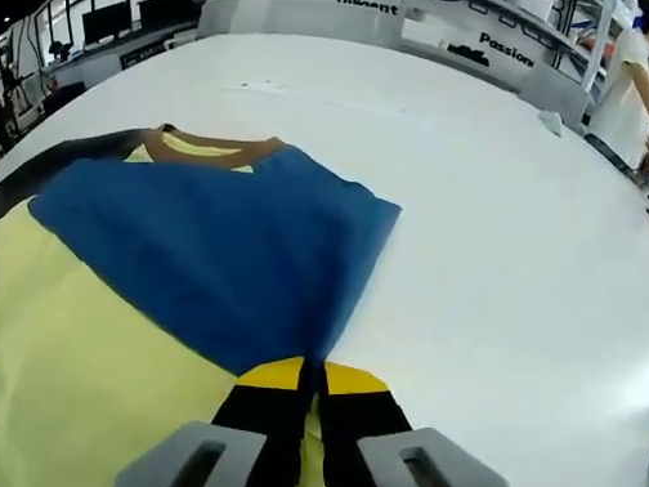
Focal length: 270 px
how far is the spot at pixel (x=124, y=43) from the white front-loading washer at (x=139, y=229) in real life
White front-loading washer not found.

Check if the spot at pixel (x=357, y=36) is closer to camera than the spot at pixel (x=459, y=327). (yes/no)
No.

